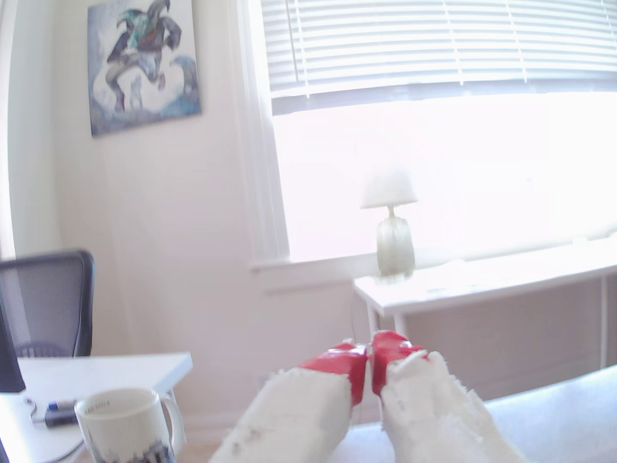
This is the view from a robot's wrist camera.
- camera depth of the spot at 233,312: 1.7 meters
- camera depth of the spot at 364,50: 1.7 meters
- camera depth of the spot at 274,335: 1.7 meters
